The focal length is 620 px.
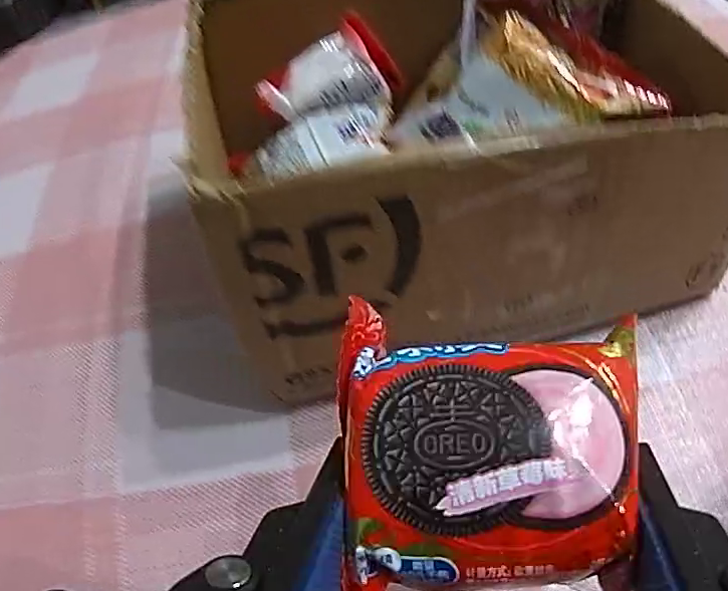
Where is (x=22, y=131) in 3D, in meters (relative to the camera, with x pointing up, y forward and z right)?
(0.131, 0.445, -0.289)

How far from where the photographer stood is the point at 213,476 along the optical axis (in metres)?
0.251

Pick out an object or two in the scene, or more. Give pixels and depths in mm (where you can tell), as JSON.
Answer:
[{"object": "red Oreo pack", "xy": [495, 461], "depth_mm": 95}, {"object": "pink checked tablecloth", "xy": [8, 370], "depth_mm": 296}, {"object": "cardboard SF box", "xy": [490, 230]}]

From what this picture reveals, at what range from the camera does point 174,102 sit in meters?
0.435

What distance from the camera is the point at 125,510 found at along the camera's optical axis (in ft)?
0.801

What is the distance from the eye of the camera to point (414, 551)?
0.094 meters

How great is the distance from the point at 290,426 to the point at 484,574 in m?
0.180

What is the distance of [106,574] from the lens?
8.92 inches

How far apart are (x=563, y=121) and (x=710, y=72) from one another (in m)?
0.091

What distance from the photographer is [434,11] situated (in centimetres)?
29.9

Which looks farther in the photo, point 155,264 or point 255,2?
point 155,264

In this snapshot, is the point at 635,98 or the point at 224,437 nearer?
the point at 635,98

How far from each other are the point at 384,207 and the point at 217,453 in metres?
0.137

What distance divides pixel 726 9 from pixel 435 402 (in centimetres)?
58.9

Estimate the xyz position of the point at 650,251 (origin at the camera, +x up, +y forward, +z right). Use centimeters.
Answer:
(1.8, 23.0, 11.4)

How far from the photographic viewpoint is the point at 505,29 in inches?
9.43

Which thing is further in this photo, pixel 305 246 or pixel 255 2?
pixel 255 2

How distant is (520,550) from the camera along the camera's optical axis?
9.0 centimetres
